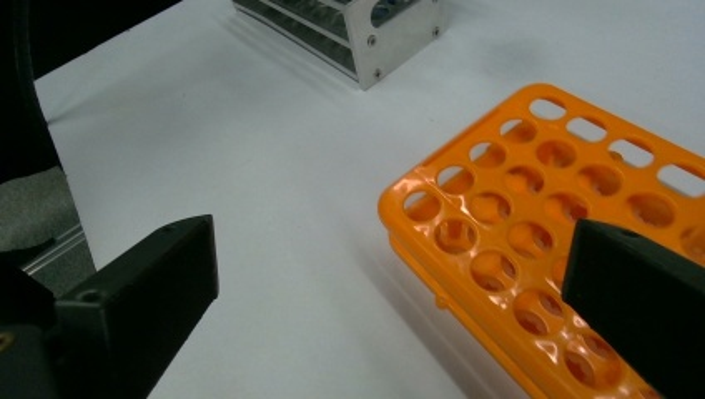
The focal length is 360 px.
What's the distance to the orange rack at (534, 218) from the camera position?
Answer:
6.3 inches
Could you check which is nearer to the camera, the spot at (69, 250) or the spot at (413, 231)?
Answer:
the spot at (413, 231)
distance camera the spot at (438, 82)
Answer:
11.5 inches
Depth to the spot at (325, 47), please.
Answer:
12.6 inches
